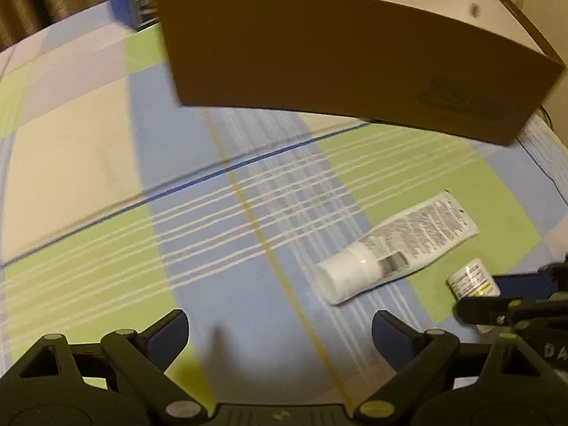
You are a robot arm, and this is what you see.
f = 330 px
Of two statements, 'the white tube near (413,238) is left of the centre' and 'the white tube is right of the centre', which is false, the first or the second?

The first

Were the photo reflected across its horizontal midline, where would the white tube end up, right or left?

Right

